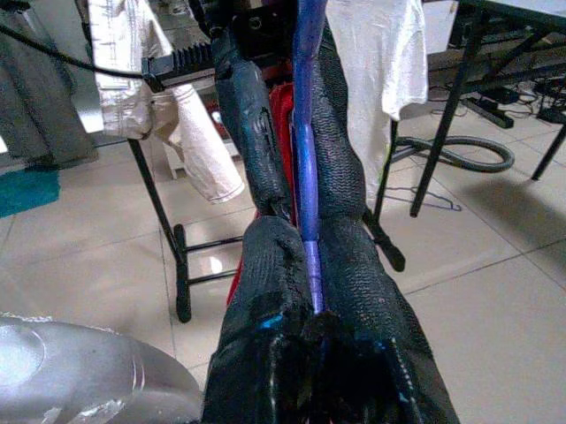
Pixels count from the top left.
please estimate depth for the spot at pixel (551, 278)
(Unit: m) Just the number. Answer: 1.024
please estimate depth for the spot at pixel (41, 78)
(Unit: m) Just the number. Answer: 1.282
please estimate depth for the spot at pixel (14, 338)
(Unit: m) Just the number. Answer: 0.279
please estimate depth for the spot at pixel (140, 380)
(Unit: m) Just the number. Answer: 0.384
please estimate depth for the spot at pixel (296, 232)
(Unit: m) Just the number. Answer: 0.076
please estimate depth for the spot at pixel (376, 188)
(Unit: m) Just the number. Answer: 0.997
